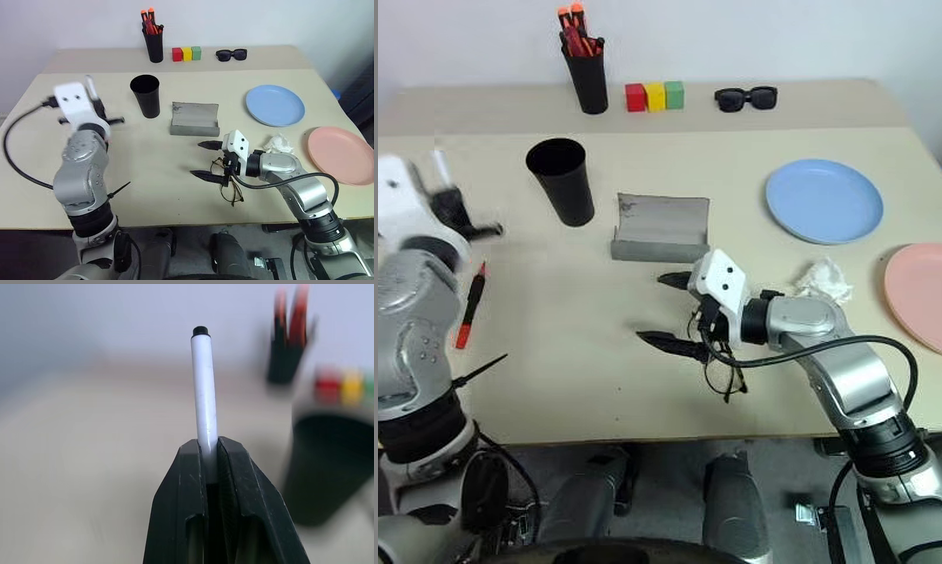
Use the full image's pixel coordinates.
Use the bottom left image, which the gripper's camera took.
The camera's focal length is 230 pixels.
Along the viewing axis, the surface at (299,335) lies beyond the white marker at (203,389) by thirty-three centimetres.
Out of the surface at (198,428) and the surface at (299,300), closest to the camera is the surface at (198,428).
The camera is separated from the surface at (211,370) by ten centimetres.
